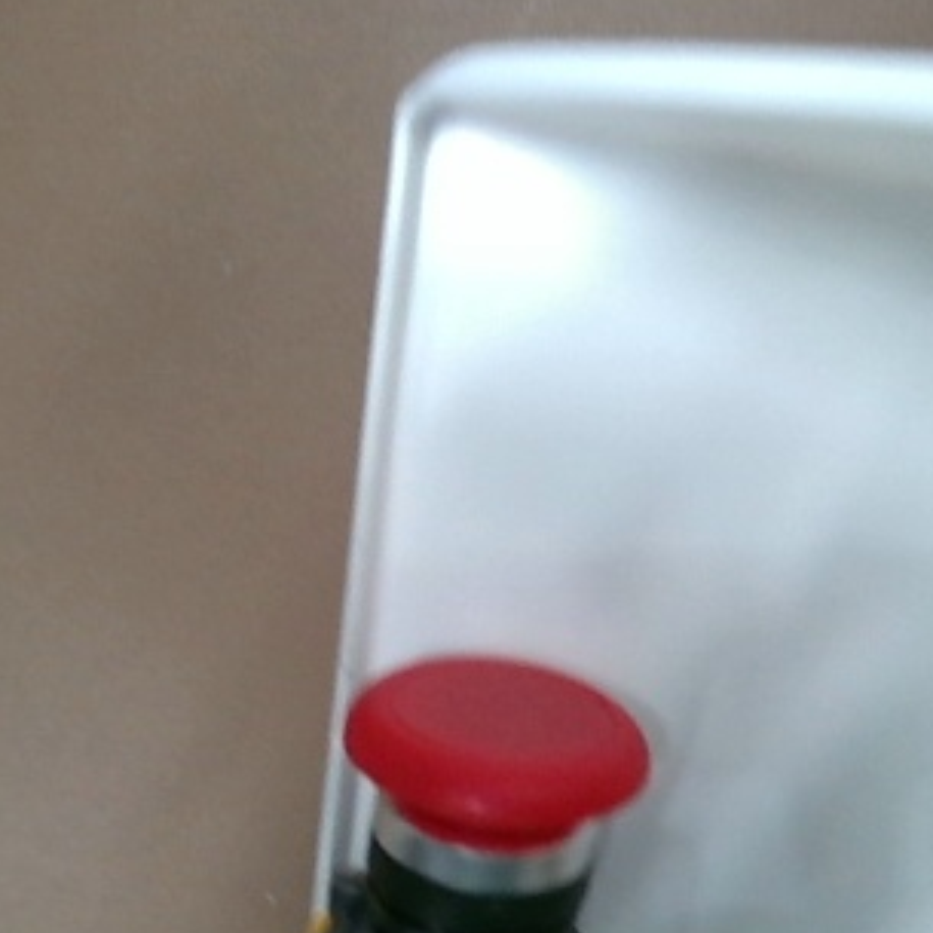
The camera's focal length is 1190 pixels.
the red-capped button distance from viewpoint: 20 cm.
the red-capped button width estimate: 5 cm.
